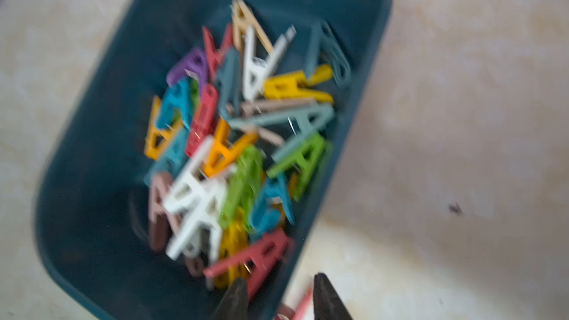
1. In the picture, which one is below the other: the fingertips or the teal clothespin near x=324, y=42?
In the picture, the fingertips are below the teal clothespin near x=324, y=42.
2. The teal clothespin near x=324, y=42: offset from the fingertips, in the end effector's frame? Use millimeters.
Move the gripper 34 mm to the right, 91 mm up and 146 mm forward.
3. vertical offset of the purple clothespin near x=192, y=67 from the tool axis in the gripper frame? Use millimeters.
The gripper should go 73 mm up.
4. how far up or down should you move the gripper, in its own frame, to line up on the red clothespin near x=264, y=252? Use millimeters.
In the tool frame, the vertical correction needed to align with the red clothespin near x=264, y=252 is 25 mm down.
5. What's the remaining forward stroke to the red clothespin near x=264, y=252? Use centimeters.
4.4 cm.
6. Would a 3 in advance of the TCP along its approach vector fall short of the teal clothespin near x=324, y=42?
Yes
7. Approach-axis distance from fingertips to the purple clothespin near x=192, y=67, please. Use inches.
Around 5.6 in to go.
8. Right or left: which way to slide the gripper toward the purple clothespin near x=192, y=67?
Left, that's it.
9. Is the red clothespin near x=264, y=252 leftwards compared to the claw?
Yes
